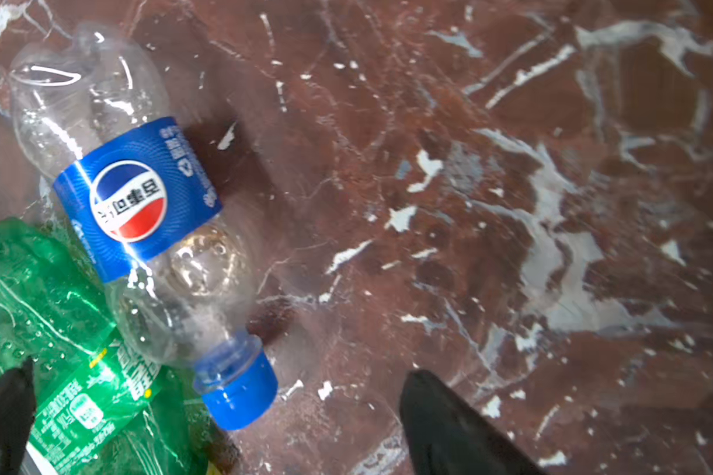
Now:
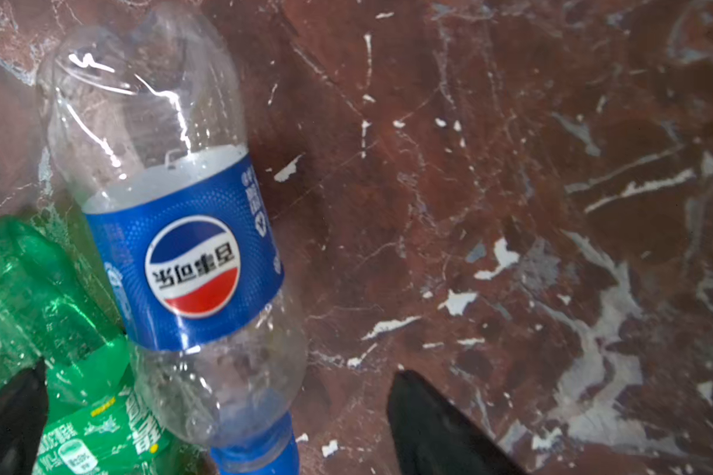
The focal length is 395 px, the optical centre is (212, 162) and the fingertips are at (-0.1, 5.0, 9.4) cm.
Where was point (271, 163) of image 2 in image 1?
[213, 136]
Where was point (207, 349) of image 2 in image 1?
[149, 265]
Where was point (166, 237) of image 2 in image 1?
[102, 181]
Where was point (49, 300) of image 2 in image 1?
[62, 293]
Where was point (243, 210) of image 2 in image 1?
[164, 155]
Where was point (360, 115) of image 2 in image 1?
[273, 78]
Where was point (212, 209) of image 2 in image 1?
[134, 155]
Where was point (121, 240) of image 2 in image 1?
[73, 193]
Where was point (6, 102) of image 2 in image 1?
[9, 142]
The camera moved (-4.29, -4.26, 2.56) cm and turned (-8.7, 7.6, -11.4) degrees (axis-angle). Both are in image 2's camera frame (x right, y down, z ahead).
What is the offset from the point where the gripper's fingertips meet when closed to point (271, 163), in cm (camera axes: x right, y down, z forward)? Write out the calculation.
Same point in image 1: (213, 136)
Lens distortion: small
With the camera's turn undone = (213, 136) rotated by (8.7, -7.6, 11.4) degrees = (171, 70)
Parallax in x = 171 - 271 = -100 px
Pixels from centre = 171 - 212 = -41 px
Depth = (focal length × move right - pixels from centre × move ahead) / parallax = (395 × (-4.29) - (-41) × 2.56) / (-100) = (-1694.55 - (-104.96)) / (-100) = -1589.59 / (-100) = 15.9 cm
Right of the camera = (x - centre x) × depth / focal length = (271 - 212) × 15.9 / 395 = 2.4 cm
Down from the camera = (y - centre y) × depth / focal length = (163 - 162) × 15.9 / 395 = 0.0 cm
From the fingertips = (right, down, depth) - fingertips = (2.4, 0.0, 15.9) - (-0.1, 5.0, 9.4) = (2.5, -5.0, 6.5) cm
Is that point where the fingertips would close? no
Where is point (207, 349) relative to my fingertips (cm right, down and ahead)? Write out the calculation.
Same point in image 1: (149, 265)
Lens distortion: small
With the camera's turn undone = (149, 265) rotated by (8.7, -7.6, 11.4) degrees = (83, 186)
Parallax in y = 186 - 349 = -163 px
Pixels from centre = 186 - 162 = 24 px
Depth = (focal length × move down - pixels from centre × move ahead) / parallax = (395 × (-4.26) - 24 × 2.56) / (-163) = (-1682.7 - 61.44) / (-163) = -1744.14 / (-163) = 10.7 cm
Right of the camera ≈ -0.1 cm
Down from the camera ≈ 4.7 cm
From the fingertips = (right, down, depth) - fingertips = (-0.1, 4.7, 10.7) - (-0.1, 5.0, 9.4) = (0.0, -0.3, 1.3) cm
Is that point where the fingertips would close? maybe
